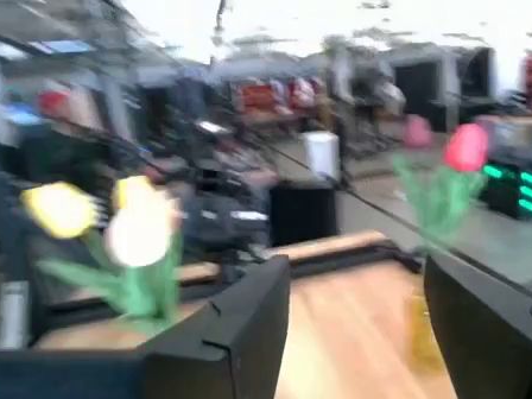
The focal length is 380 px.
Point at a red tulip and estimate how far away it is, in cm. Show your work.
Position in the image: (466, 150)
Endpoints: (464, 125), (464, 171)
Apparent size = 171 - 125 = 46 px
Actual size ~ 4.7 cm
Depth = focal length * actual size / apparent size = 380 * 4.7 / 46 = 38.8 cm
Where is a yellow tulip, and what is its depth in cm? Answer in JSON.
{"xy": [59, 207], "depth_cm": 31.1}
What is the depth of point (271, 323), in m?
0.083
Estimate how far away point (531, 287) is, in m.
2.299
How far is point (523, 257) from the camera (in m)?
2.693
